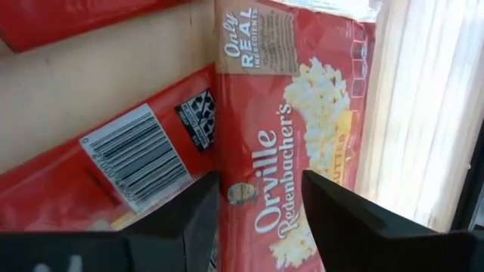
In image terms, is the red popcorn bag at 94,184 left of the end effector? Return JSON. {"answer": true}
